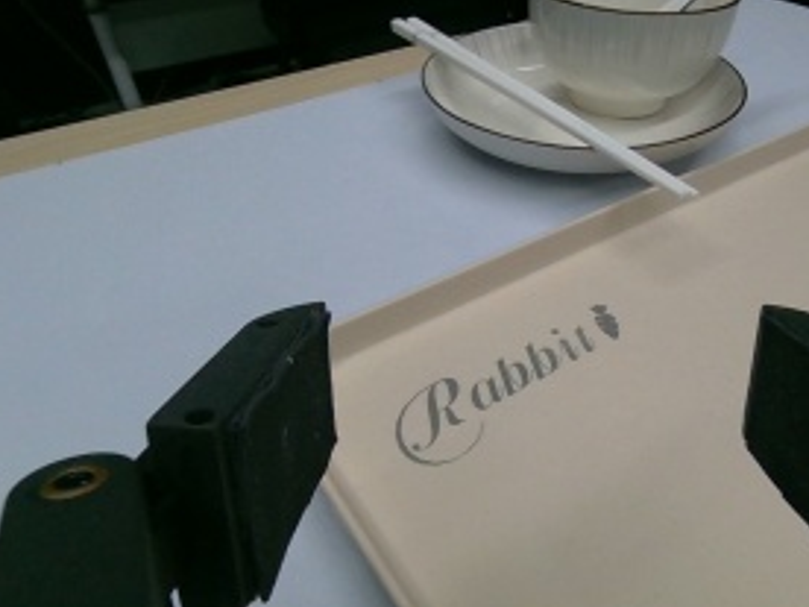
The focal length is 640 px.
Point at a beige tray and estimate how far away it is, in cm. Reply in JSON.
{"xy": [593, 552], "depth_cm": 17.8}
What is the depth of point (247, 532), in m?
0.073
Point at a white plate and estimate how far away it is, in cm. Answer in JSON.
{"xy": [508, 51], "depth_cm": 41.7}
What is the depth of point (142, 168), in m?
0.333
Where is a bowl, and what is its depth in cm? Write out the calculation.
Position in the image: (631, 54)
Edge pixels: (543, 55), (719, 55)
Span in the image = 719 - 543 = 176 px
True span ≈ 9.3 cm
Distance from the camera = focal length × true span / span in the image = 640 × 9.3 / 176 = 33.8 cm
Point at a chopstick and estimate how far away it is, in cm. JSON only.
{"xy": [411, 30], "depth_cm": 37.3}
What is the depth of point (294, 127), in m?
0.376
